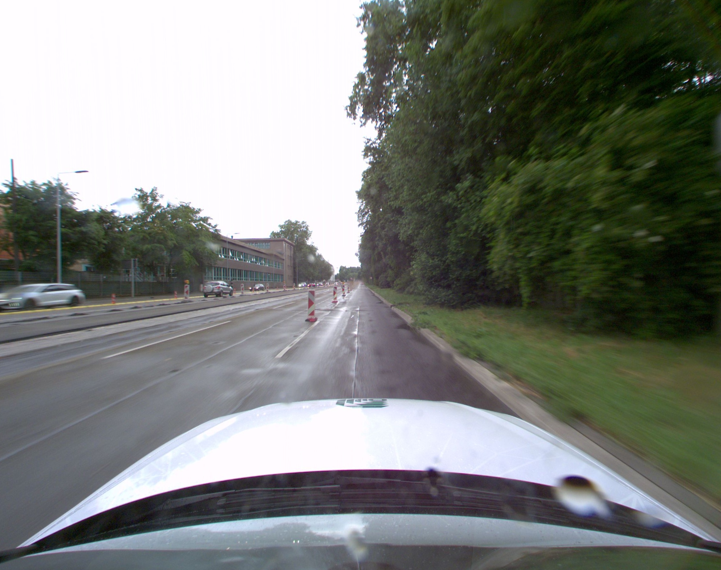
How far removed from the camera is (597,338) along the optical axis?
6.36 metres

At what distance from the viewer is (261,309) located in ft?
58.5

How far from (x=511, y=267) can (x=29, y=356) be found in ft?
37.0

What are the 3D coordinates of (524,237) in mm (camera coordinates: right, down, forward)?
(3939, -1143, 7535)

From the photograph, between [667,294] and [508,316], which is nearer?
[667,294]

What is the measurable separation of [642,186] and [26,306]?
25.9 meters

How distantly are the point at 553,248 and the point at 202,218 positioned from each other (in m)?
50.6

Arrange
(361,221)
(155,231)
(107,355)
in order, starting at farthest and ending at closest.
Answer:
(361,221), (155,231), (107,355)

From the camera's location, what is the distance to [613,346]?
5959 mm

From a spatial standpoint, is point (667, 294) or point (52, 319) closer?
point (667, 294)

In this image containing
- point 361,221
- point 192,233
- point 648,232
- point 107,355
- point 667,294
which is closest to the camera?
point 648,232

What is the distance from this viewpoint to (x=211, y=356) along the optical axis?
6.62 meters

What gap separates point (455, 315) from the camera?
37.5ft

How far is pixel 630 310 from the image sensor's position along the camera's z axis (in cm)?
692

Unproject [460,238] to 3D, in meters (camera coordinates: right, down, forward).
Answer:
(4.44, -2.07, 13.94)

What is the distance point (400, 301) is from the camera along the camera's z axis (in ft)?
65.3

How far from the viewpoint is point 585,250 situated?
636 cm

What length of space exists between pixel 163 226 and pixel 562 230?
42404 millimetres

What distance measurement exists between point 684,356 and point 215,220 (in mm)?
53887

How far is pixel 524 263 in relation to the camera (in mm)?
7509

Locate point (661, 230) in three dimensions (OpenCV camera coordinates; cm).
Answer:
(548, -97, 572)

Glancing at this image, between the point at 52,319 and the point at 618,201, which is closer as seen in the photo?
the point at 618,201

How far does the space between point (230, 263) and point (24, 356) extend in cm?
5965
